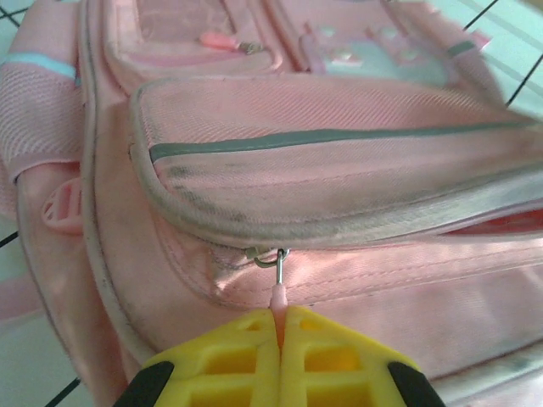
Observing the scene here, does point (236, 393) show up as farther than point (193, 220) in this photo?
No

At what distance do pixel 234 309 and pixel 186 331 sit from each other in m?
0.019

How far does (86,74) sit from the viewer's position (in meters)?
0.204

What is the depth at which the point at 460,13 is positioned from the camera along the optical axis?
0.441 m

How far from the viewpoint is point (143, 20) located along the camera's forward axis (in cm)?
23.3

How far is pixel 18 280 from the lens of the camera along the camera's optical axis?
7.67 inches

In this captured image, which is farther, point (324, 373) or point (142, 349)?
point (142, 349)

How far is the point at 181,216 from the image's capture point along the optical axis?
11.1cm

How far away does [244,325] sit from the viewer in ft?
0.266

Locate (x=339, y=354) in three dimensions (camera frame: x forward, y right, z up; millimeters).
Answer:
(71, 15, -32)

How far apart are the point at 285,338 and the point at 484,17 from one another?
551 mm

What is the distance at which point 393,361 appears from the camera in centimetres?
6.4

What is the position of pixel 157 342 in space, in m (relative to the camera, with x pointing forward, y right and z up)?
(0.122, -0.041, -0.050)

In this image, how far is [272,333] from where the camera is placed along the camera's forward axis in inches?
2.98

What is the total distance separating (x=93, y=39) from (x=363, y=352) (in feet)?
0.793

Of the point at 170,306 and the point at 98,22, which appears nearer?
the point at 170,306
